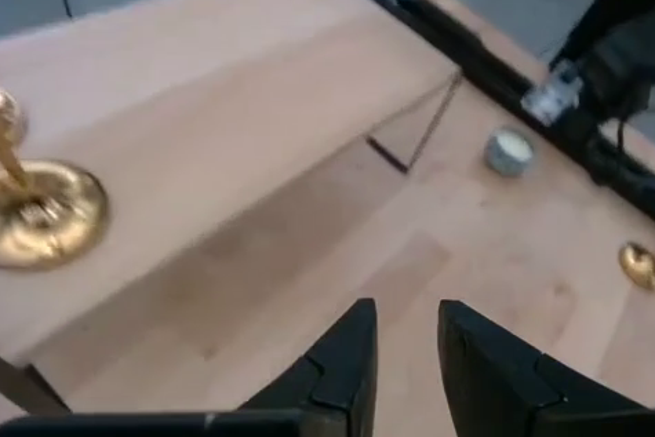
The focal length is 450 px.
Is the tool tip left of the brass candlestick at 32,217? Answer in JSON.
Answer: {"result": false}
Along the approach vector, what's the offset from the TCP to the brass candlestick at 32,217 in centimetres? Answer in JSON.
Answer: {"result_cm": 11.8}
